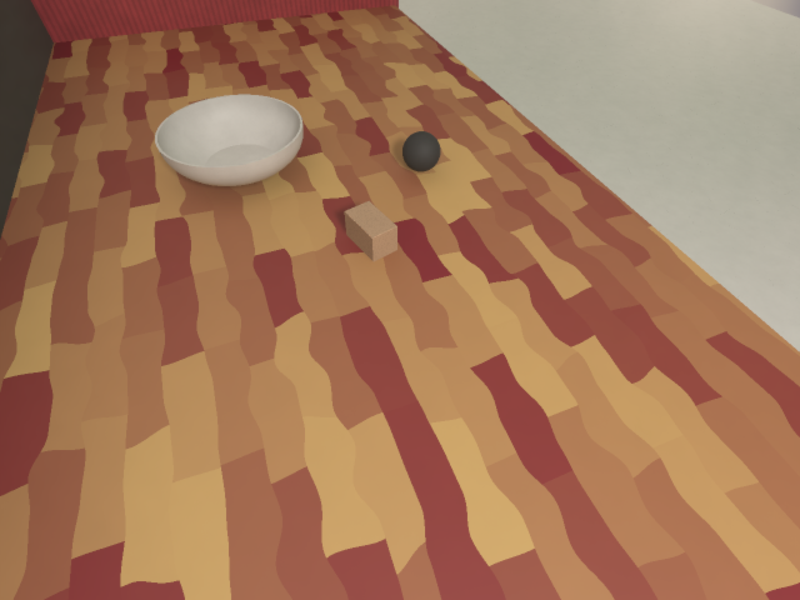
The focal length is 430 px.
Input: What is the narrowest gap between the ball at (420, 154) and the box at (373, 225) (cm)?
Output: 14
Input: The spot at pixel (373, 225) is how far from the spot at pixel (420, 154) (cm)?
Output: 20
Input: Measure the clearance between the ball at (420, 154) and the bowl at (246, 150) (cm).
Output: 17
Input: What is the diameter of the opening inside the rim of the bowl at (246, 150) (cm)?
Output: 23
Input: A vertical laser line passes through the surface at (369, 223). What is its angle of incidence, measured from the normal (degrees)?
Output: 1
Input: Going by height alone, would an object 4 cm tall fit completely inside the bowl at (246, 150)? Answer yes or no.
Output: Yes.
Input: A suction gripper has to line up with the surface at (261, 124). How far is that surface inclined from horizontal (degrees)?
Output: 44
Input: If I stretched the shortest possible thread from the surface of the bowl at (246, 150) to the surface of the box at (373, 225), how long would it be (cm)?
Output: 16
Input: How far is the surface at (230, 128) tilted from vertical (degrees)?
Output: 50
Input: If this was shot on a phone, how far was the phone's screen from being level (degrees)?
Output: 40
